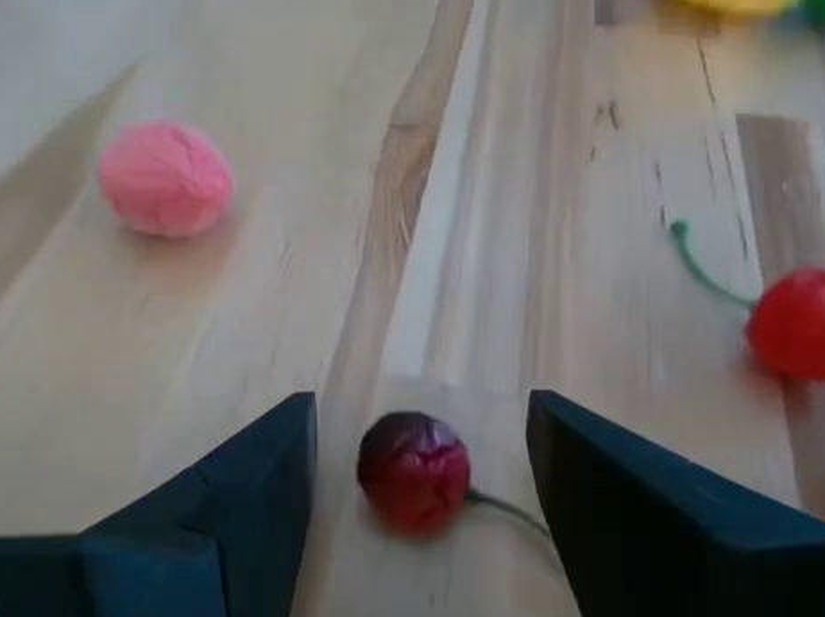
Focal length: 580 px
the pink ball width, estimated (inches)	1.2
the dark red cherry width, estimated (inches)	0.8
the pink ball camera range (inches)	5.2
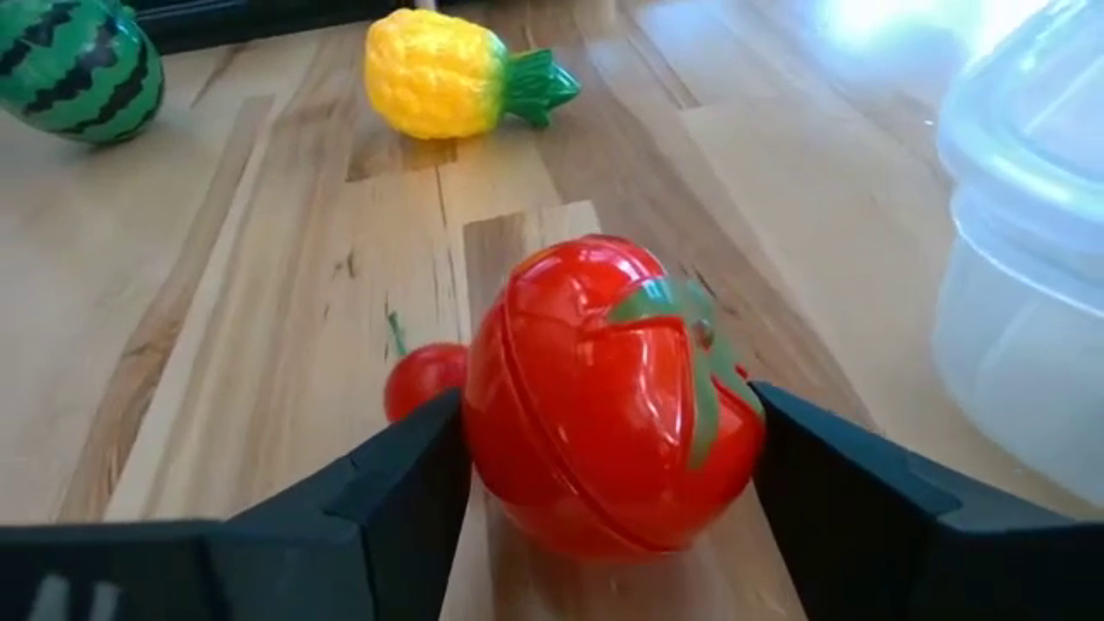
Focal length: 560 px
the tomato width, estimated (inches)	1.7
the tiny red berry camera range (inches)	4.5
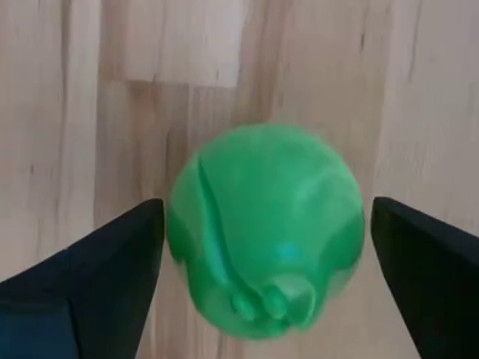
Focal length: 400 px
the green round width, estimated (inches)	1.8
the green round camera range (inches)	3.0
